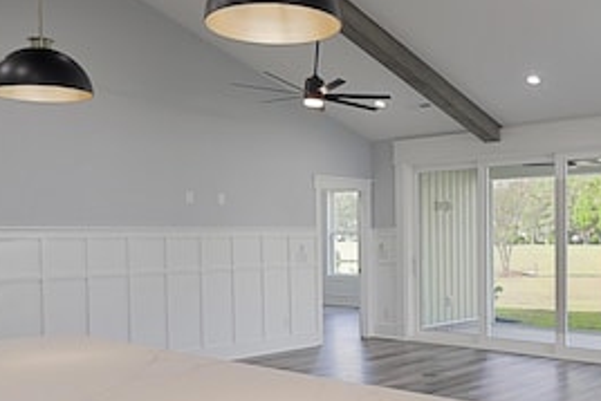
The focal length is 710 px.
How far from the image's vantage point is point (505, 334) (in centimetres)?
825

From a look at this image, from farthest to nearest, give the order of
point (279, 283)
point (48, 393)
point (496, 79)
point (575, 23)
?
point (279, 283) > point (496, 79) > point (575, 23) > point (48, 393)

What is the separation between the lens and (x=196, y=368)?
9.44ft

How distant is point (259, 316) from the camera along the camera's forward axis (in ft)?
28.0

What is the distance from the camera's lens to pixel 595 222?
7397 mm

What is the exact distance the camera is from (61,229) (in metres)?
7.24

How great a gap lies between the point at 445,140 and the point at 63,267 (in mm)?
4505

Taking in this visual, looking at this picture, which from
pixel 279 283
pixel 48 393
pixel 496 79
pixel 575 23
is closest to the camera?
pixel 48 393

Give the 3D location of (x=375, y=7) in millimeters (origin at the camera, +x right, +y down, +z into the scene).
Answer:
(707, -1716, 6533)

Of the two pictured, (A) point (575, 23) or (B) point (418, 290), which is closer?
(A) point (575, 23)

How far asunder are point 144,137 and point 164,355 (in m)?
4.85

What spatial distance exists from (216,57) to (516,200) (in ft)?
12.4

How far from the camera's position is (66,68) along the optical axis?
9.97 feet

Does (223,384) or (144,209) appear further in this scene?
(144,209)

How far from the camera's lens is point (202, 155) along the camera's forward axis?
8.20m

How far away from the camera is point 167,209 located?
791cm

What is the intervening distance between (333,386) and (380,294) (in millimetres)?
7280

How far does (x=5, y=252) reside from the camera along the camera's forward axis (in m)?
6.91

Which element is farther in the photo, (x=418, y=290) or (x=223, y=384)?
(x=418, y=290)

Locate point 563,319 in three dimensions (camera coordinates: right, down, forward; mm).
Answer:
(2946, 1330, 7532)

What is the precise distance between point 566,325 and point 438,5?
3.79 metres

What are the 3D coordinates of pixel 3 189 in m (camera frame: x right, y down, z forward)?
(-2.50, -0.07, 6.93)

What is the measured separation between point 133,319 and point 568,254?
466 centimetres
